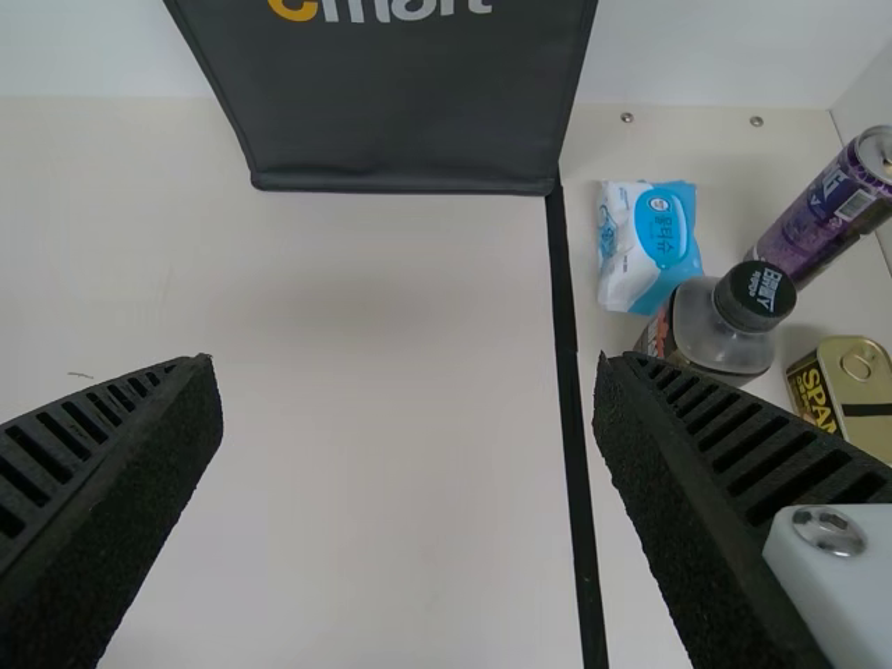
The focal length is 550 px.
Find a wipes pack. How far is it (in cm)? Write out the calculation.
Pixel: (651, 243)
Opposite edges: (597, 248), (698, 248)
Span in pixels = 698 − 597 = 101 px
True span ≈ 8.8 cm
Depth = focal length × true span ÷ span in pixels = 550 × 8.8 ÷ 101 = 47.9 cm
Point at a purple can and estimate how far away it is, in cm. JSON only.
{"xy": [832, 209], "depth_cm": 40.6}
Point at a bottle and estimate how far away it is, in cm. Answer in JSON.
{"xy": [714, 326], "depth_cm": 33.5}
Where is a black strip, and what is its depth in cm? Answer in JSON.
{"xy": [576, 420], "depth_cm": 44.9}
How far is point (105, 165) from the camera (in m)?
0.556
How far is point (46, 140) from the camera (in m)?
0.570
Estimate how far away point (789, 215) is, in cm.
45.1
